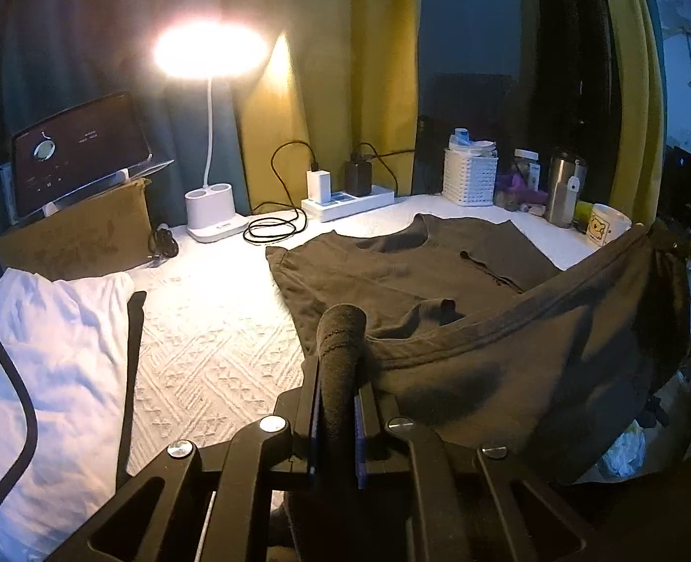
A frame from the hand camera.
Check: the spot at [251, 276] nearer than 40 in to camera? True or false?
true

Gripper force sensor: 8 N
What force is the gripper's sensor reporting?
The gripper's force sensor is reporting 8 N.

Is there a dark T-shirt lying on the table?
Yes, a dark T-shirt is spread out on the table.

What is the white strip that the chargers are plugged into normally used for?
It is used to supply electricity to several plugged-in devices at once.

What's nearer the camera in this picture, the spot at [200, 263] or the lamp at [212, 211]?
spot at [200, 263]

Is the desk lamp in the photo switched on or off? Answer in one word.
On

